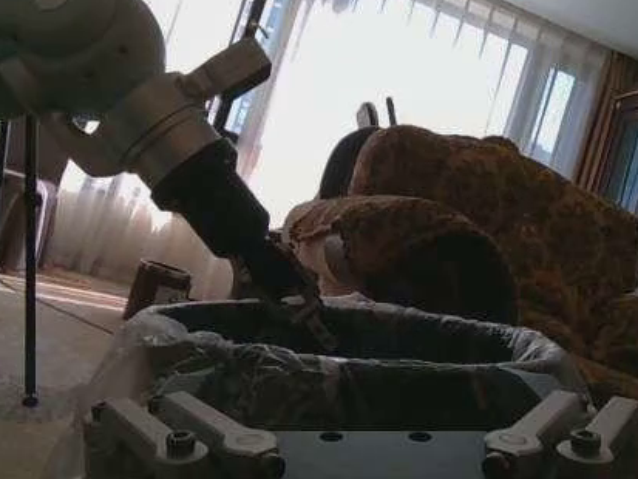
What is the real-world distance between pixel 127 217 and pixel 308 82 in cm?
133.6

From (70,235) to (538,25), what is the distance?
3201 mm

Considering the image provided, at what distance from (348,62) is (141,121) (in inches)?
136.95

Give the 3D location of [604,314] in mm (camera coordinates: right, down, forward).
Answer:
(862, 227, 1800)

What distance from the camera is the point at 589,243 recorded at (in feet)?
6.123

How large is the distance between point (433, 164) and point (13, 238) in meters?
2.006

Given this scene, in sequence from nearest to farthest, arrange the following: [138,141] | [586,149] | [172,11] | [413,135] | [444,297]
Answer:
[138,141] → [444,297] → [413,135] → [172,11] → [586,149]

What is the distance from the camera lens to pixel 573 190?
6.210 feet

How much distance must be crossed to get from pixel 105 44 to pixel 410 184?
1383 mm

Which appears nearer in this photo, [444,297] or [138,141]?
[138,141]

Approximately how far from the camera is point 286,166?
3.678 meters

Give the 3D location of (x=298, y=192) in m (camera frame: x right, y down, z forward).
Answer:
(-0.122, -0.287, 3.698)

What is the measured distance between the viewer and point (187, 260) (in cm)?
359.0

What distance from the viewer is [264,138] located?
3645mm

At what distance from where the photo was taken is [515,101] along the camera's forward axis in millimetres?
3939

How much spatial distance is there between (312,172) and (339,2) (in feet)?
3.418

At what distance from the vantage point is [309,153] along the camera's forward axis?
3703 millimetres

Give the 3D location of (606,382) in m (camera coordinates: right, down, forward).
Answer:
(0.560, 0.279, 1.161)

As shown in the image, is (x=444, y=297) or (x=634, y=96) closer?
(x=444, y=297)

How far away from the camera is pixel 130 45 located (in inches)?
15.69

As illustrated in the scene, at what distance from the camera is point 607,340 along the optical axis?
1702 mm

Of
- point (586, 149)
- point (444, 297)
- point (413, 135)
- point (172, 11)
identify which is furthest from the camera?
point (586, 149)

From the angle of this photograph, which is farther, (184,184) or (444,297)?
(444,297)
